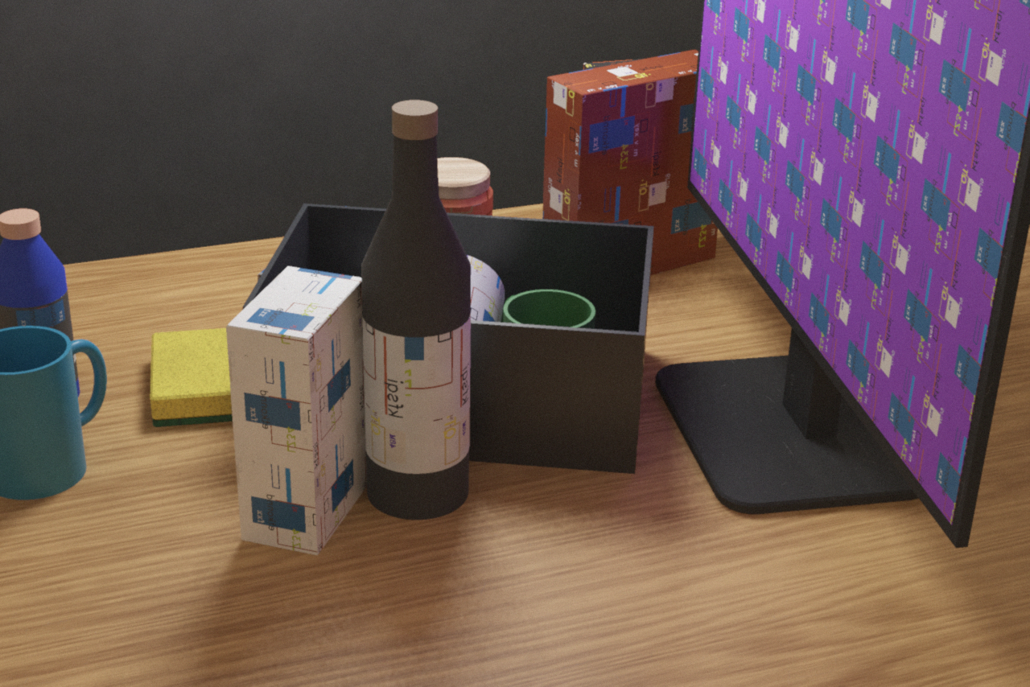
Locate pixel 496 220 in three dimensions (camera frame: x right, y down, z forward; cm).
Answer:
(-1.6, -10.5, 132.9)

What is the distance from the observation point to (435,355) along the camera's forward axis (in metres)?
1.079

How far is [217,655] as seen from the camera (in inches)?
39.41

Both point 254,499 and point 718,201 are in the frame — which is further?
point 718,201

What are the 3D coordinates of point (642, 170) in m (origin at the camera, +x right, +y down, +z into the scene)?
(0.118, -0.160, 1.452)

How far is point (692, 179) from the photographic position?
4.754 feet

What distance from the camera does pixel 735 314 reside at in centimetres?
144.4

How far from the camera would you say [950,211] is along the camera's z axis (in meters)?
0.937

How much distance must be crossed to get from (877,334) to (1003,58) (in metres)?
0.247

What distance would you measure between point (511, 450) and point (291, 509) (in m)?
0.195

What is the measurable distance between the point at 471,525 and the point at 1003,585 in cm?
37.5

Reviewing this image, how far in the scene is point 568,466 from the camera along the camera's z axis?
47.42 inches

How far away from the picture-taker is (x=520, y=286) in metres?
1.356

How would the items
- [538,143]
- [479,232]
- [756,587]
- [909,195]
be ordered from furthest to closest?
[538,143] → [479,232] → [756,587] → [909,195]

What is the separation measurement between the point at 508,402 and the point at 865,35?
373 millimetres

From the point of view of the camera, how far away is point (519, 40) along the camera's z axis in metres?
1.896

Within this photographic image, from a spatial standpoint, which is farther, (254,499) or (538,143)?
(538,143)
